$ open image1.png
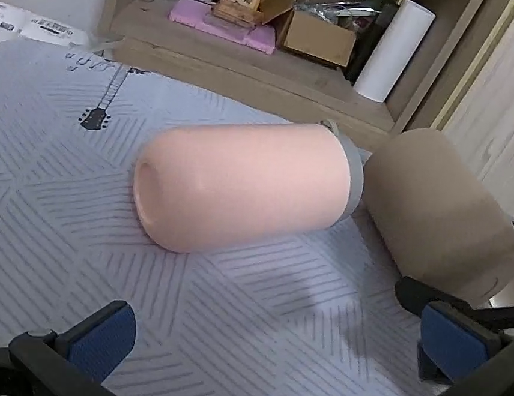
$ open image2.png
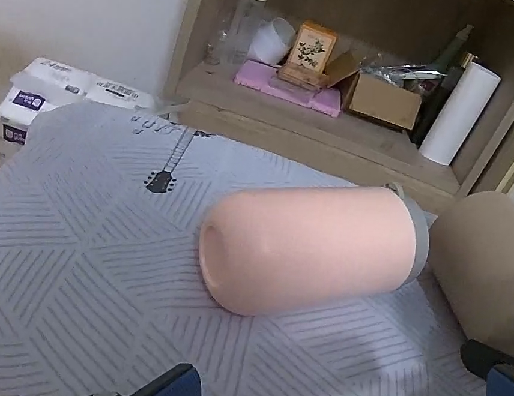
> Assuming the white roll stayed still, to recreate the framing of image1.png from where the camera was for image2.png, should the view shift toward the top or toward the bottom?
Toward the bottom.
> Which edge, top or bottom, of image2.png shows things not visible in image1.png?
Top.
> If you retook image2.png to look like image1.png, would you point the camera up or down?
Down.
